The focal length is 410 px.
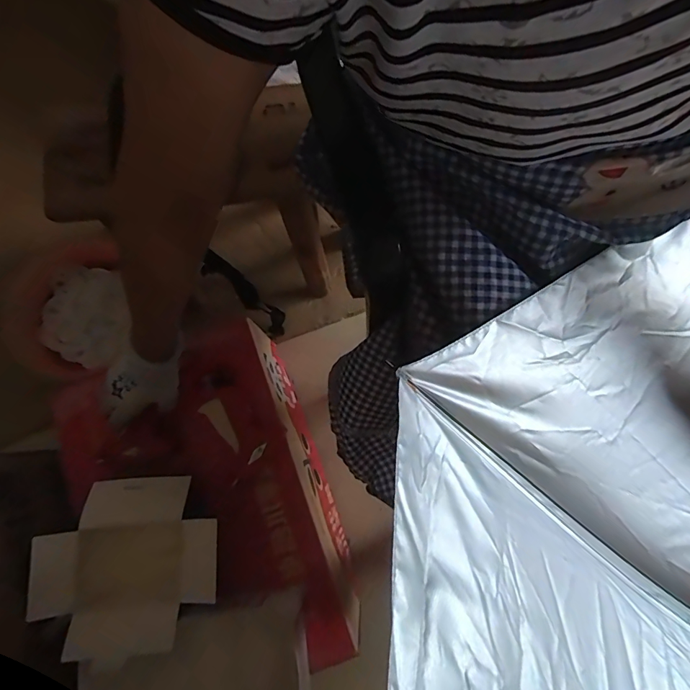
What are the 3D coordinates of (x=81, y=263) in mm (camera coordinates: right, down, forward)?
(-471, -146, 741)

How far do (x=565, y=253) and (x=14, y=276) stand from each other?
1864mm

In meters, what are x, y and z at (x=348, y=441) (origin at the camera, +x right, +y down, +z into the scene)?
(0.004, 0.107, 0.462)

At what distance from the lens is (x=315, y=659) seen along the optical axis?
0.509 meters

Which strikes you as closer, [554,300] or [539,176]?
[539,176]

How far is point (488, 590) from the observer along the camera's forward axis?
0.186 metres

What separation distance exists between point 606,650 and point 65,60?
6.349 feet

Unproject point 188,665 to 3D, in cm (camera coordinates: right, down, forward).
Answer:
(-17.2, 35.2, 45.5)

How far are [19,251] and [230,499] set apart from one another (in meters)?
1.640

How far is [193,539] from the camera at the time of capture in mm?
488

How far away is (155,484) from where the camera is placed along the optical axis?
52.5cm

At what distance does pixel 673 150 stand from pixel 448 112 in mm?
140

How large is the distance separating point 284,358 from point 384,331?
0.428 meters

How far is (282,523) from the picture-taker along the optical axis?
55.4 centimetres

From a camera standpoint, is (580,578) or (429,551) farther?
(580,578)

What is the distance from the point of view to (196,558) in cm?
48.4

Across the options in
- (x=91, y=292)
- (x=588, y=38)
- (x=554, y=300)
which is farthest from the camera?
(x=91, y=292)

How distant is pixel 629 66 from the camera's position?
0.552 feet

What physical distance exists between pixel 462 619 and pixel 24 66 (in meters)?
1.820

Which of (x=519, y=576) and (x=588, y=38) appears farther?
(x=519, y=576)

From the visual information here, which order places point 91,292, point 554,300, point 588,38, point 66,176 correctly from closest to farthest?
point 588,38 → point 554,300 → point 66,176 → point 91,292

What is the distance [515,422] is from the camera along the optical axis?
0.267 m

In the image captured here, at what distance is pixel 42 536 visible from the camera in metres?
0.480
